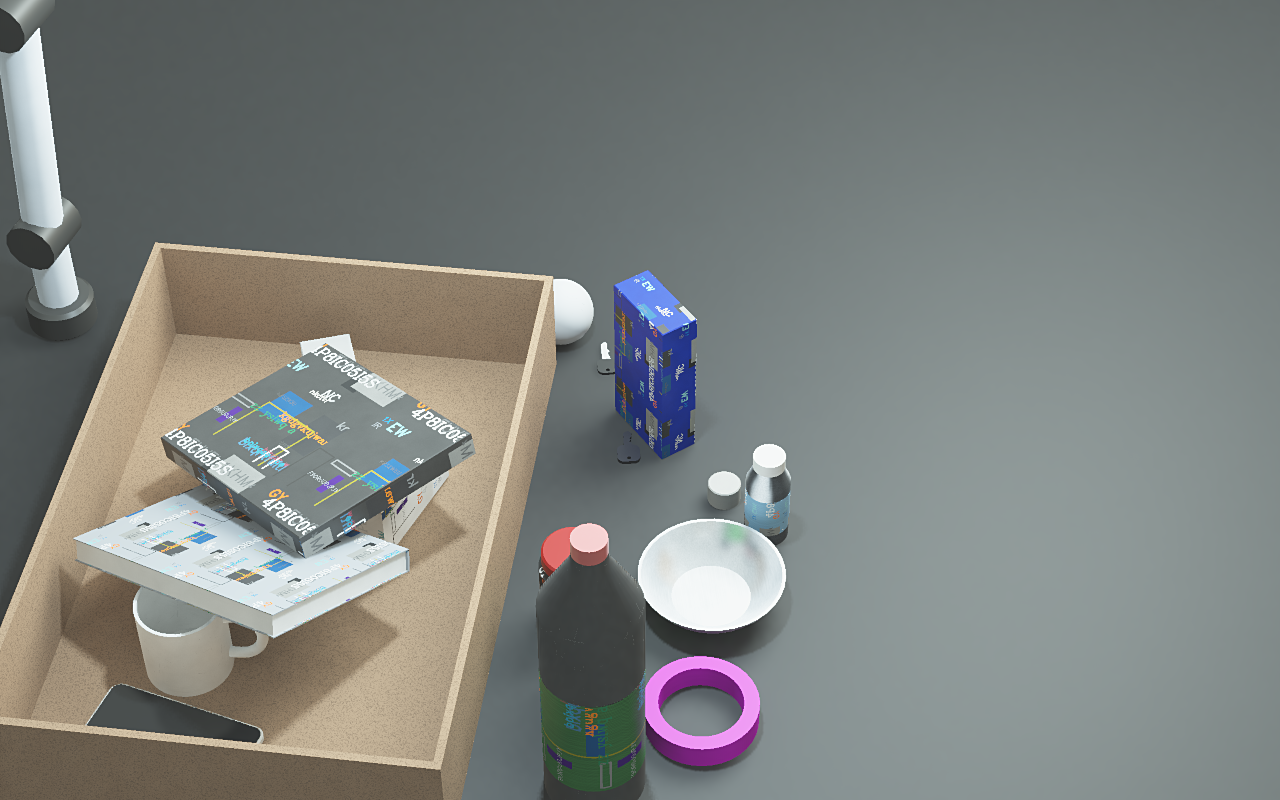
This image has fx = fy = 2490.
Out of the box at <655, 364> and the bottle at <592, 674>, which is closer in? the bottle
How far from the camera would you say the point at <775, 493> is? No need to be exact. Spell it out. eight feet
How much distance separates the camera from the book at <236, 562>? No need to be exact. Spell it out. seven feet
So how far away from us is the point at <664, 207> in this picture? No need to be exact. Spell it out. nine feet
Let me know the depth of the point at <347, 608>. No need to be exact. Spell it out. eight feet
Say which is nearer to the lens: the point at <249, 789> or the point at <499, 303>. the point at <249, 789>
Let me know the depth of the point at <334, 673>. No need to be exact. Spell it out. seven feet
